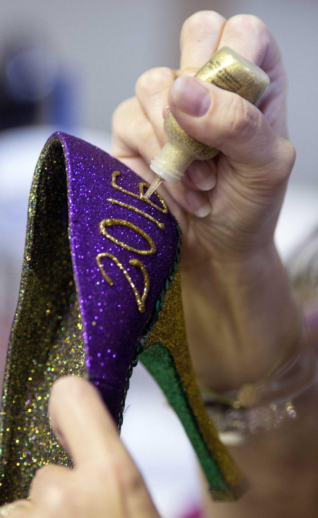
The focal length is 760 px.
[request] How broad is the glitter glue bottle located at [189, 146]? A rough figure will do. Reply in plain English.
[reply] I'd estimate 3 centimeters.
[request] What is the real-world size of the shoe heel located at [188, 394] at its longest? A rough figure will do. Reply in plain English.
[reply] Roughly 12 centimeters at its longest.
[request] If you measured the glitter glue bottle located at [189, 146] with a tape, what would you get along its longest side? A rough figure will do. Reply in plain English.
[reply] Maybe 7 centimeters.
